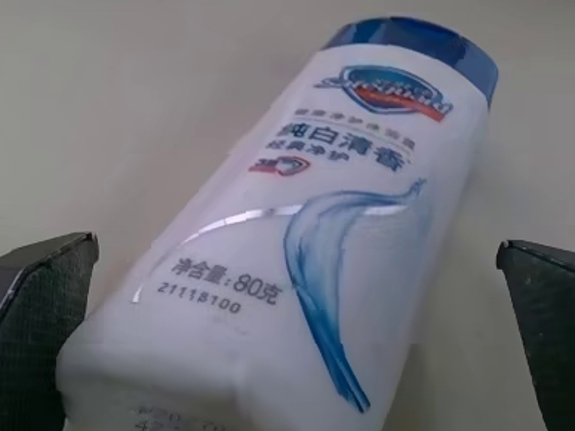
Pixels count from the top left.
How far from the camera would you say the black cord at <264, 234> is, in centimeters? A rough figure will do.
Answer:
No black cord in view, so I can't say.
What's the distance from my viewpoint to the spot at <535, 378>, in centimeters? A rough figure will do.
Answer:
9 cm from the camera.
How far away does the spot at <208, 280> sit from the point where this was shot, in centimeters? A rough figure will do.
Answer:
The spot at <208, 280> sits about 8 cm away.
